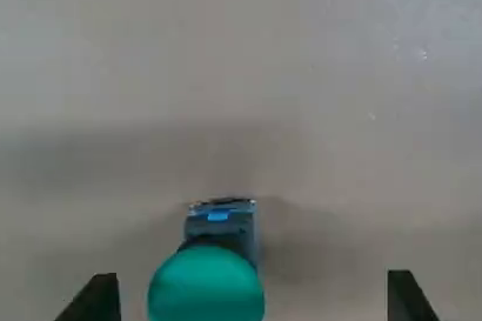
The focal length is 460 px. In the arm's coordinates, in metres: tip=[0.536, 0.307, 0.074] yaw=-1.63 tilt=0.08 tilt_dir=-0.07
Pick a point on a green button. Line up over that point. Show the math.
Green button: at (206, 294)
Spot straight below the gripper: (257, 274)
Offset right in the picture ≈ -0.017 m
Offset up in the picture ≈ -0.005 m
Picture right, in the arm's axes = (cos(yaw), sin(yaw)) = (cos(-1.63), sin(-1.63)) = (-0.059, -0.998)
Picture up, in the arm's axes = (-sin(yaw), cos(yaw)) = (0.998, -0.059)
Move = offset right × picture right + offset up × picture up = -0.017 × (-0.059, -0.998) + (-0.005) × (0.998, -0.059) = (-0.004, 0.017) m
Target = tip + move = (0.536, 0.307) + (-0.004, 0.017) = (0.532, 0.324) m
Length of the move = √((-0.004)² + 0.017²) = 0.017 m
Lined up already (within 0.02 m)? 0.017 < 0.02, so yes
